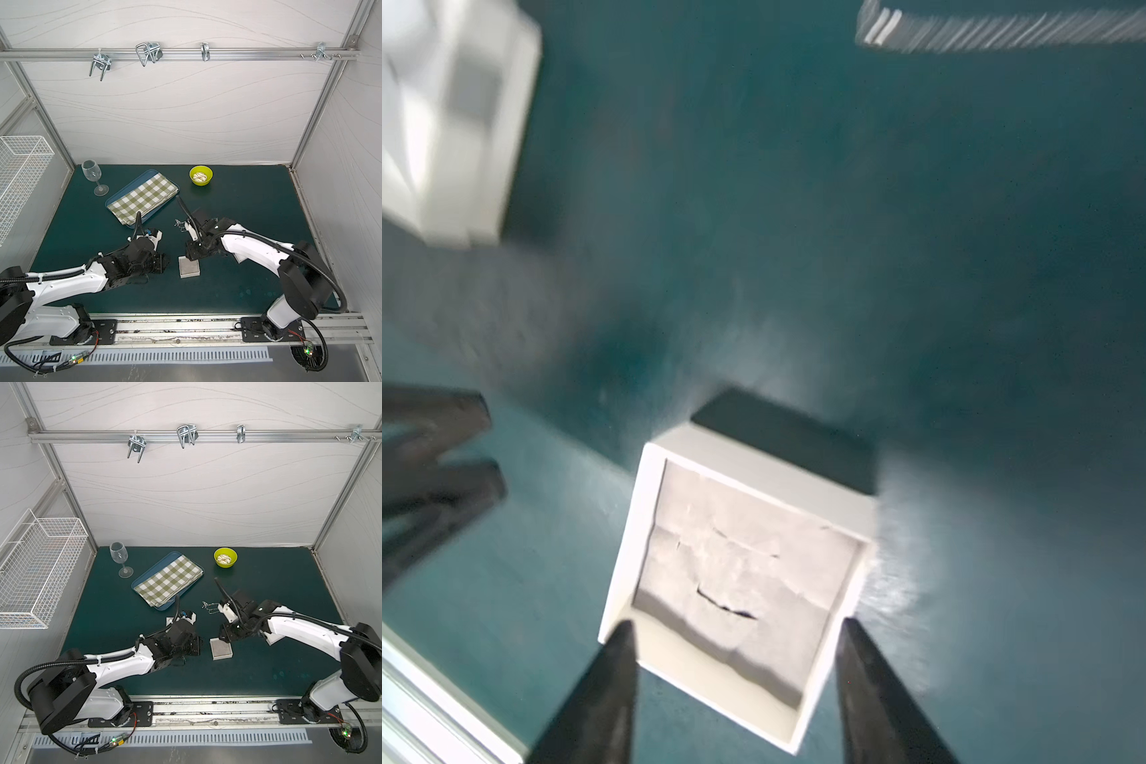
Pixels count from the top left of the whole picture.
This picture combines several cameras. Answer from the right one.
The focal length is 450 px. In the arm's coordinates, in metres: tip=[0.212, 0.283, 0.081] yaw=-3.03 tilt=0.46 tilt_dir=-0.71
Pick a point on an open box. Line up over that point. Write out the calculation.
Open box: pixel (637, 549)
Where the gripper would land: (784, 540)
Gap right in the picture ≈ -0.051 m
Gap up in the picture ≈ -0.010 m
Picture right, in the arm's axes = (cos(yaw), sin(yaw)) = (cos(-3.03), sin(-3.03)) = (-0.994, -0.111)
Picture up, in the arm's axes = (-sin(yaw), cos(yaw)) = (0.111, -0.994)
Move = gap right · picture right + gap up · picture up = -0.051 · (-0.994, -0.111) + (-0.010) · (0.111, -0.994) = (0.050, 0.016) m
Target = tip + move = (0.212, 0.283) + (0.050, 0.016) = (0.262, 0.299) m
Distance to move = √(0.050² + 0.016²) = 0.052 m
Lined up before moving (within 0.02 m)? 0.052 ≥ 0.02, so no
